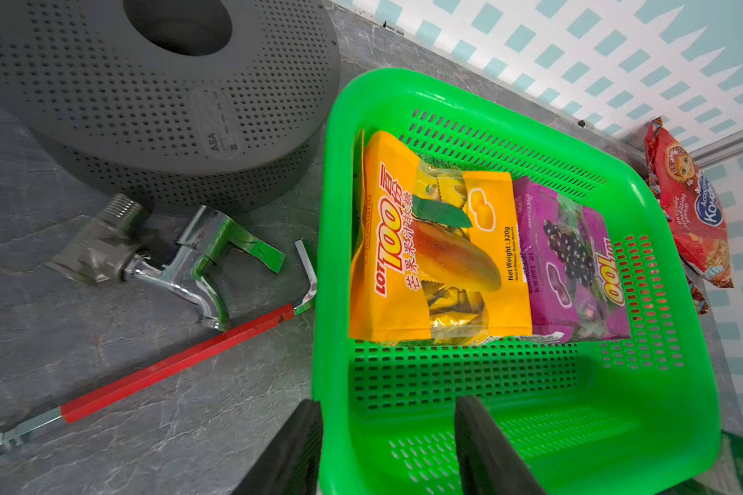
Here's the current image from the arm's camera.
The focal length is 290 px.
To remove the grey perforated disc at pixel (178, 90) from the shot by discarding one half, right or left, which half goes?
Left.
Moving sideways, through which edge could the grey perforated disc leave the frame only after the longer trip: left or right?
Right.
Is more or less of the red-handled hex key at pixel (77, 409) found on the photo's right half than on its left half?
Less.
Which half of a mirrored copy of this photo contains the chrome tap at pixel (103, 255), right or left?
Right.
